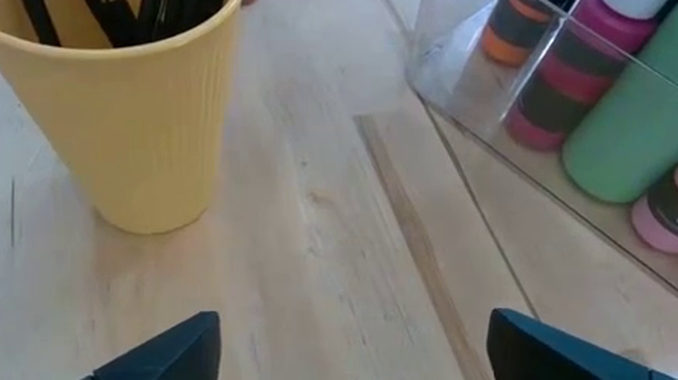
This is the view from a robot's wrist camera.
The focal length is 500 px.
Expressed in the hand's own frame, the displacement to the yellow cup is 7 centimeters to the left, 4 centimeters up and 5 centimeters forward.
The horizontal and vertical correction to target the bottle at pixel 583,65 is 10 centimeters to the right and 6 centimeters up.
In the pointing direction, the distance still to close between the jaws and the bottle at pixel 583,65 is 13 centimeters.
